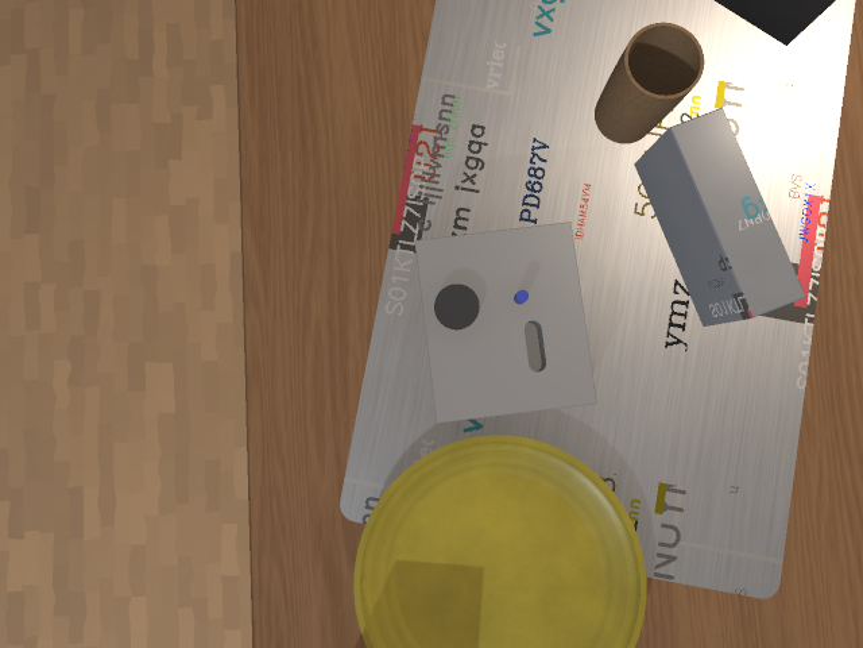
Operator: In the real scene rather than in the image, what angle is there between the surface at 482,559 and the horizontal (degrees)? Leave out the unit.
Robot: 0
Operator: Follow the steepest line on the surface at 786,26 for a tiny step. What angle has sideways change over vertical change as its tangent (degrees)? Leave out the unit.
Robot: 0
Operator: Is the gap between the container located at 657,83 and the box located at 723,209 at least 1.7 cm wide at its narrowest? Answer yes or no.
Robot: no
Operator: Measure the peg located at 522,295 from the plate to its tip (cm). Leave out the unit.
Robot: 1.2
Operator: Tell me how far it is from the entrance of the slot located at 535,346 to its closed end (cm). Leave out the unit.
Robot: 1.5
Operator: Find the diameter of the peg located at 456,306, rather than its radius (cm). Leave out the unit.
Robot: 2.6
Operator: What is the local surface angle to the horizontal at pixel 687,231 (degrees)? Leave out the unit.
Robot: 90
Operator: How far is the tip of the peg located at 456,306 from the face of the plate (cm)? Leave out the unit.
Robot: 0.6
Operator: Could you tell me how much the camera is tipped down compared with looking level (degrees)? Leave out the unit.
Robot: 85
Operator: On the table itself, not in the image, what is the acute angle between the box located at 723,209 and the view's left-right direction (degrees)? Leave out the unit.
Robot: 69
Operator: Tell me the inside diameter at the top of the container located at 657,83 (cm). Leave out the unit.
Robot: 4.0
